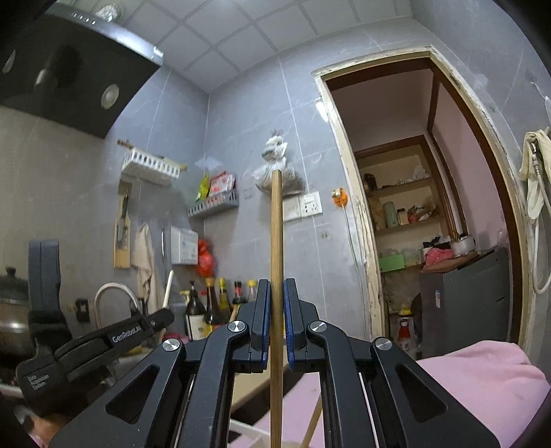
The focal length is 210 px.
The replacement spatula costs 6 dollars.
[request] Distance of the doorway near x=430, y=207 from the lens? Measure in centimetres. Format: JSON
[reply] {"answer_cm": 160.8}
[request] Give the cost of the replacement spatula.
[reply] 6 dollars
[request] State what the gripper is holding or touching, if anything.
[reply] The gripper appears to be holding a long, thin wooden stick upright between its black fingers.
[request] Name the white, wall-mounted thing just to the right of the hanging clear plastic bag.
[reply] It looks like an electrical switch or socket panel.
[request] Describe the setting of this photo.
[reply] A home kitchen with grey tiled walls
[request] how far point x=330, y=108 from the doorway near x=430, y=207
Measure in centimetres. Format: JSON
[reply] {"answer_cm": 151.0}
